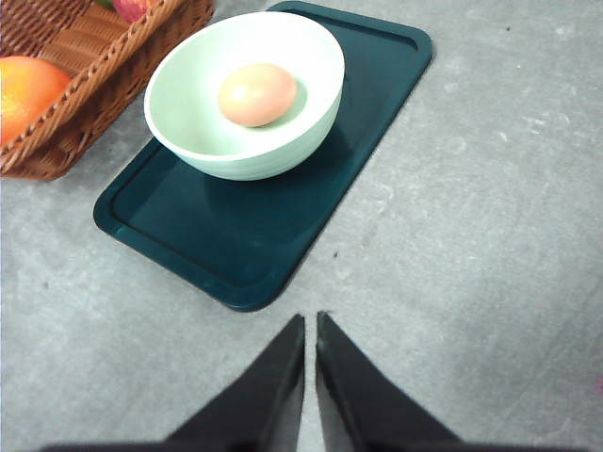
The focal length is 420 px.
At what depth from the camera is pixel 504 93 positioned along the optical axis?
314 millimetres

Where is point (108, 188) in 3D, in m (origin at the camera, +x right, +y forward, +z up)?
(-0.153, 0.325, 0.027)

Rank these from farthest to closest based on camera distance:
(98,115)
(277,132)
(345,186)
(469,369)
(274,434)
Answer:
(98,115) > (277,132) > (345,186) > (469,369) > (274,434)

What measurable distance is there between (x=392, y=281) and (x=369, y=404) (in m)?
0.19

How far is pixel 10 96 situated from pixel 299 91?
20.7cm

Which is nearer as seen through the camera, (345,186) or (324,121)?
(324,121)

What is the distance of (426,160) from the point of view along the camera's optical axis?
298 millimetres

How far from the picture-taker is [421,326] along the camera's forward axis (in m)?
0.24

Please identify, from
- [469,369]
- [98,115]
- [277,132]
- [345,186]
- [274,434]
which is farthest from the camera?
[98,115]

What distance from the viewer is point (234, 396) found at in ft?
0.26

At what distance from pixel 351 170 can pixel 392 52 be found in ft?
0.40

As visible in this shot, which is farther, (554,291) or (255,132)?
(255,132)

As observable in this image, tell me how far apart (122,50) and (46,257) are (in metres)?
0.16

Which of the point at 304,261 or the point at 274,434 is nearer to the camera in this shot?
the point at 274,434

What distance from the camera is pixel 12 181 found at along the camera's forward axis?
35.5cm

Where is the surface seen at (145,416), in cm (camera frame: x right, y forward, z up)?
(-9.4, 24.6, -11.0)

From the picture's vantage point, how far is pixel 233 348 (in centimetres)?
25.6

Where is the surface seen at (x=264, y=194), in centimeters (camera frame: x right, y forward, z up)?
(-3.2, 30.3, 2.2)

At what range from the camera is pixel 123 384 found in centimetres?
25.7

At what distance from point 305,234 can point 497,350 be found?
0.13m

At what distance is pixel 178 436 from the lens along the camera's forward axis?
6.8 centimetres

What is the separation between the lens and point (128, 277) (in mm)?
292

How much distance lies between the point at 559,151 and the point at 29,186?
39.9cm
